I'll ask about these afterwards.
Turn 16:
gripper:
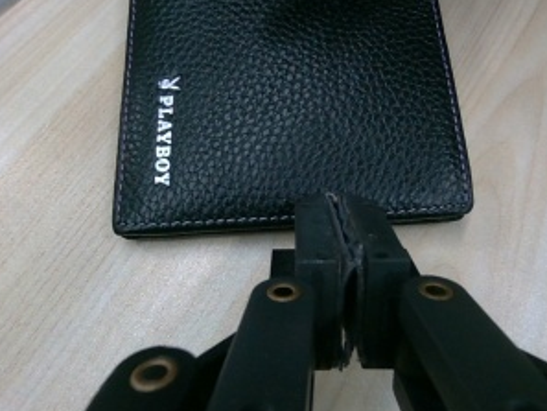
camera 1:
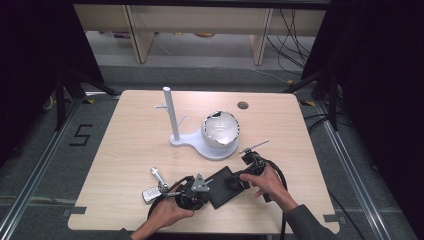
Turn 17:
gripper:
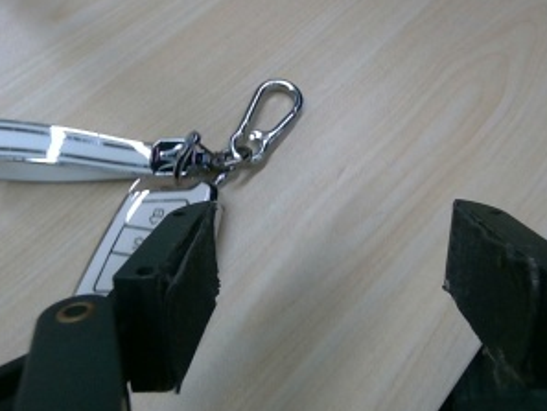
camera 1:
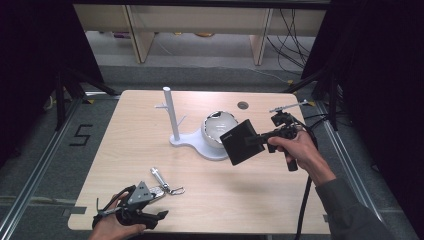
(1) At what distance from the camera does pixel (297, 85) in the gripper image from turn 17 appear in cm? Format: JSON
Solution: {"value_cm": 18.2}
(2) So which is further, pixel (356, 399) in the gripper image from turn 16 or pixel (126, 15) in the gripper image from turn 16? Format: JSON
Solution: {"value": "pixel (126, 15) in the gripper image from turn 16"}
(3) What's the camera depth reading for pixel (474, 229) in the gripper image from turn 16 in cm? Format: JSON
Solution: {"value_cm": 11.1}
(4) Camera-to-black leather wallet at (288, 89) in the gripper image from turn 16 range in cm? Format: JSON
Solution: {"value_cm": 11.4}
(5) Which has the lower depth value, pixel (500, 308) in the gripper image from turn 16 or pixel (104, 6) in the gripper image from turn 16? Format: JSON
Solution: {"value": "pixel (500, 308) in the gripper image from turn 16"}
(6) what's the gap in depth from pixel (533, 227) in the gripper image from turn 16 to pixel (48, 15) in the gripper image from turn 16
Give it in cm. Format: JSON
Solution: {"value_cm": 3.4}
